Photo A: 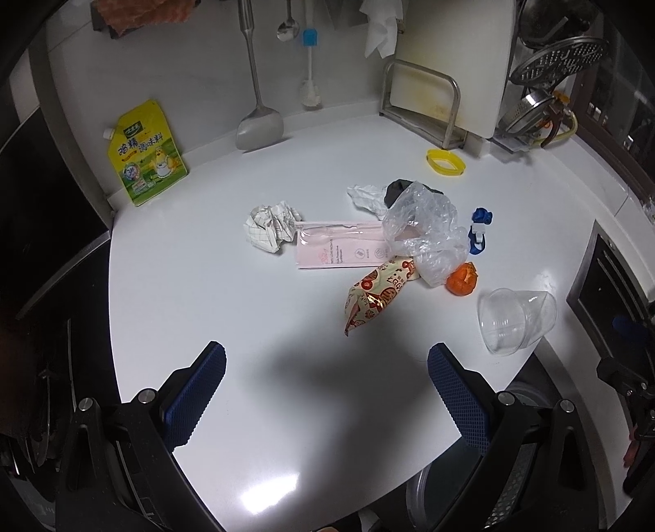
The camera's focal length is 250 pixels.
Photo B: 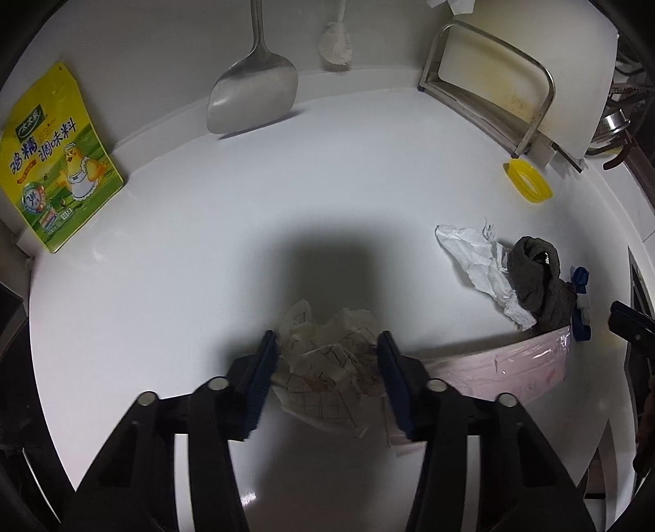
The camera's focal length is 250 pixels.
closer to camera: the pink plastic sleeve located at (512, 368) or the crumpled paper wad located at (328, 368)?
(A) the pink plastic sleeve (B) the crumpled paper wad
B
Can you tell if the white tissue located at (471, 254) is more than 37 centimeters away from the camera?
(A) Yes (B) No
B
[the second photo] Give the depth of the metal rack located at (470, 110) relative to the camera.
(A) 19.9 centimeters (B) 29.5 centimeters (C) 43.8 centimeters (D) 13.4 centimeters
B
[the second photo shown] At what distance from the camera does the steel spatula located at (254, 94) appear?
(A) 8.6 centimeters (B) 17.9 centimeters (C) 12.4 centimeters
B
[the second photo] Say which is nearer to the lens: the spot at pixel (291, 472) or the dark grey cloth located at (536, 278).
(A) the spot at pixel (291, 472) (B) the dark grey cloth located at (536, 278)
A
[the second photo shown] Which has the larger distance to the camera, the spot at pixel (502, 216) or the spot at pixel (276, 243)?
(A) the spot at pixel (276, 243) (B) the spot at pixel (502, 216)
B
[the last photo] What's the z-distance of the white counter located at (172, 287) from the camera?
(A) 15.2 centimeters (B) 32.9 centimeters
A
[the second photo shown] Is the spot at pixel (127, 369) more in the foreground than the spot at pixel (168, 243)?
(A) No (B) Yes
B
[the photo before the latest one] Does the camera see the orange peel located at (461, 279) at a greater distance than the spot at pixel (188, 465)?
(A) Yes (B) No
A
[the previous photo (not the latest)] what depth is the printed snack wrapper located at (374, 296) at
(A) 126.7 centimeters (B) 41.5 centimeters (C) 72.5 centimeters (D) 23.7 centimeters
D
